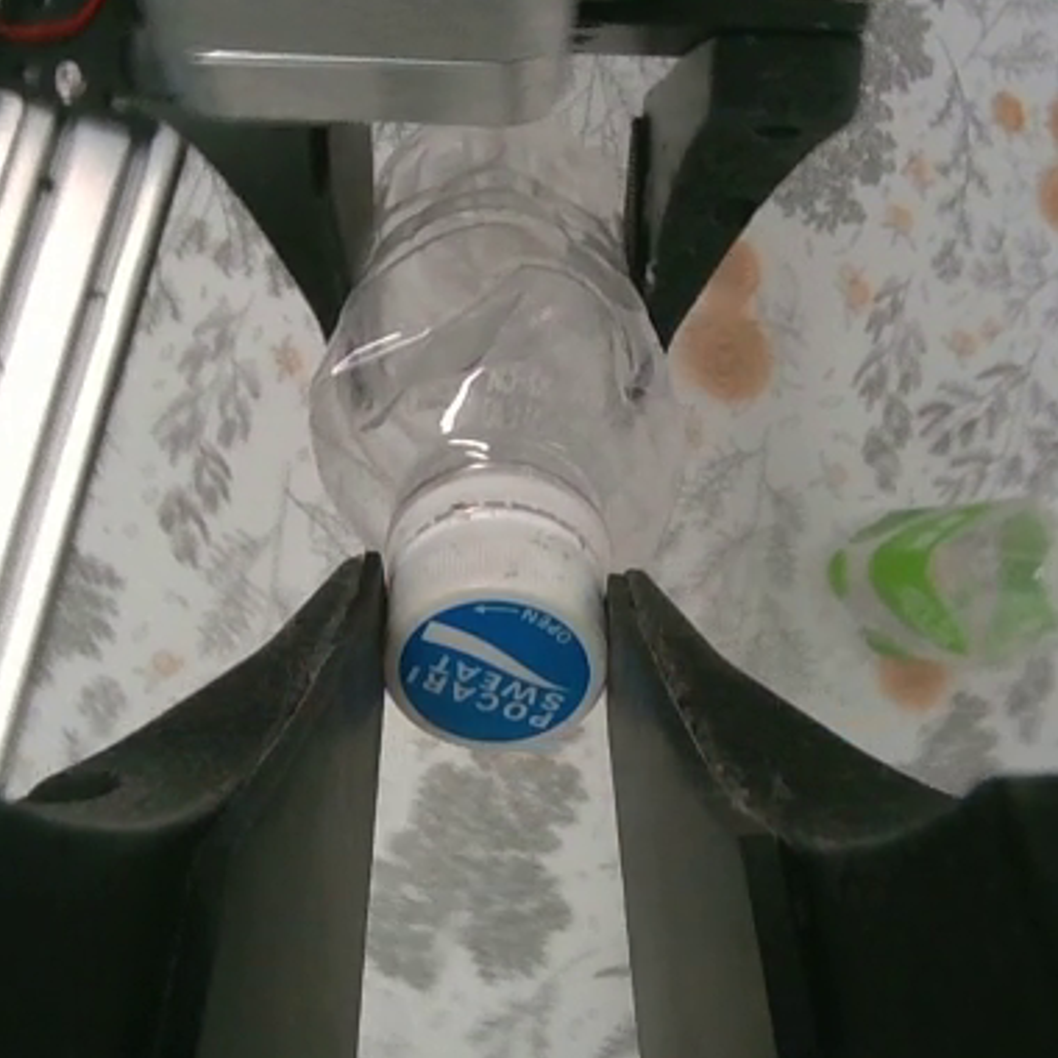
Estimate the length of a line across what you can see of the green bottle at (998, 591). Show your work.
True size ≈ 6.1 cm
Opposite edges: (990, 501), (1006, 662)
Size in the image = √((1006 − 990)² + (662 − 501)²) = 162 px
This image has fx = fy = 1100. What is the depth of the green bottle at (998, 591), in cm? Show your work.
Depth = focal length × true size / size in the image = 1100 × 6.1 / 162 = 41.4 cm
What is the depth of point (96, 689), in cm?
42.4
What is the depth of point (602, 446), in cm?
17.8
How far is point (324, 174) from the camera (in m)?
0.196
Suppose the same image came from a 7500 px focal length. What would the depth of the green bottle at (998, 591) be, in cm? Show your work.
Depth = focal length × true size / size in the image = 7500 × 6.1 / 162 = 282.4 cm
